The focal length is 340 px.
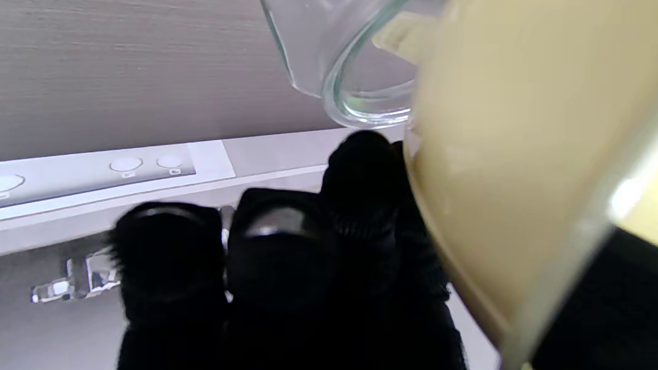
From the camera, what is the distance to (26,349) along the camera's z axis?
0.234 meters

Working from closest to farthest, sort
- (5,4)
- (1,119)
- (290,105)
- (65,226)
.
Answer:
1. (5,4)
2. (1,119)
3. (65,226)
4. (290,105)

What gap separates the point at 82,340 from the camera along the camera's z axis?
25.1 cm

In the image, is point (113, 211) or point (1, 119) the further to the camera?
point (113, 211)

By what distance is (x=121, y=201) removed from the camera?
1.047 feet

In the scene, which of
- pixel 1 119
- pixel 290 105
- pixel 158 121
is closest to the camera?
pixel 1 119

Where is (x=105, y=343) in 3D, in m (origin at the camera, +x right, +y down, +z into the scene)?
(-0.176, 0.125, 0.256)

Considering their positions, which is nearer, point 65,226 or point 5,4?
point 5,4

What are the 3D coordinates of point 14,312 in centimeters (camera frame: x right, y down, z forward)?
(-24.0, 9.7, 24.2)

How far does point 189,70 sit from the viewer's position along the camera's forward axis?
280 millimetres

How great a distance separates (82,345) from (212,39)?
25.8cm

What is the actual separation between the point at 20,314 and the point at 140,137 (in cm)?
18.4

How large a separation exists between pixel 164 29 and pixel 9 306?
240mm

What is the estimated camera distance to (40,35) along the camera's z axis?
20.1cm

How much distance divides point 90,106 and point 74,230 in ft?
0.363

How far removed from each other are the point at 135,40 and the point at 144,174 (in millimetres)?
158

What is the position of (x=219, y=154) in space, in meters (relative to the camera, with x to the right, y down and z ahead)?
(-0.132, -0.037, 0.400)

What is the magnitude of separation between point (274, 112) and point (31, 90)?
22.4cm

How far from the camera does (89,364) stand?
0.802ft

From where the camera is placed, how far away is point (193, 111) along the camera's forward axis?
33.7 centimetres

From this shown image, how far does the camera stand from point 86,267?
10.80 inches

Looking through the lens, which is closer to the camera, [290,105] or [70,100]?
[70,100]

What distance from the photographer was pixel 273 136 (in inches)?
17.67
